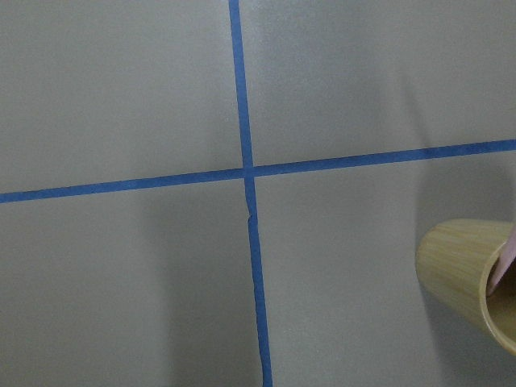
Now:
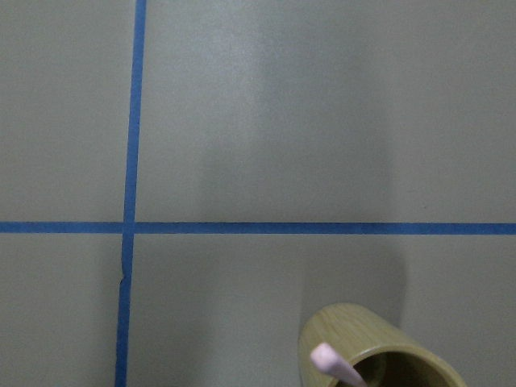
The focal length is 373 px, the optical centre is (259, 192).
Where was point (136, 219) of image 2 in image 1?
[254, 164]
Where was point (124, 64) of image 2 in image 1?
[224, 24]
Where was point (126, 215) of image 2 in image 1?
[245, 162]
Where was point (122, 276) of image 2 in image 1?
[249, 215]
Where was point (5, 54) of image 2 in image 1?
[115, 30]
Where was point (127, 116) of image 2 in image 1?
[233, 72]
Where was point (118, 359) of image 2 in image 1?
[255, 285]
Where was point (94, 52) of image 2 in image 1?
[195, 16]
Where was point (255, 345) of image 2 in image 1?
[376, 264]
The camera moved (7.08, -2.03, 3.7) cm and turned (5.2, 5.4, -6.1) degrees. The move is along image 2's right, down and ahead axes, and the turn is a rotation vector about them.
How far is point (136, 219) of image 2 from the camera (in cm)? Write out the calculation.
In image 1: (254, 164)
Lens distortion: small
With the camera's turn undone = (254, 164) rotated by (-5.2, -5.4, 6.1) degrees = (220, 196)
Shift in x = 220 - 136 = 84 px
Pixels from centre = 220 - 259 = -39 px
Depth = (focal length * move right - pixels from centre * move ahead) / shift = (373 * 7.08 - (-39) * 3.7) / 84 = (2640.84 - (-144.3)) / 84 = 2785.14 / 84 = 33.2 cm
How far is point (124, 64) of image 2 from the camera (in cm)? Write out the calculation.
In image 1: (224, 24)
Lens distortion: small
With the camera's turn undone = (224, 24) rotated by (-5.2, -5.4, 6.1) degrees = (206, 57)
Shift in x = 206 - 124 = 82 px
Pixels from centre = 206 - 259 = -53 px
Depth = (focal length * move right - pixels from centre * move ahead) / shift = (373 * 7.08 - (-53) * 3.7) / 82 = (2640.84 - (-196.1)) / 82 = 2836.94 / 82 = 34.6 cm
